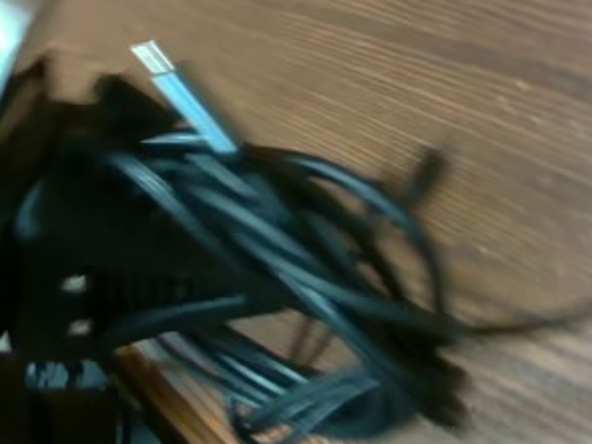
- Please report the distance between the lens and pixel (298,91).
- Looks like 0.426 metres.
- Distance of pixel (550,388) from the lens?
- Its depth is about 0.296 metres.
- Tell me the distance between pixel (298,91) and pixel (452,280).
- I get 0.164 metres.
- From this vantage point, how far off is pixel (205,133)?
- I'd estimate 0.189 metres.
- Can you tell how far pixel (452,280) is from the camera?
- Somewhere near 0.335 metres.
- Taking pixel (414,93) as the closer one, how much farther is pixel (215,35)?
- Roughly 0.123 metres.
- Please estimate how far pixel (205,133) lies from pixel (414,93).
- About 0.206 metres, straight-line.
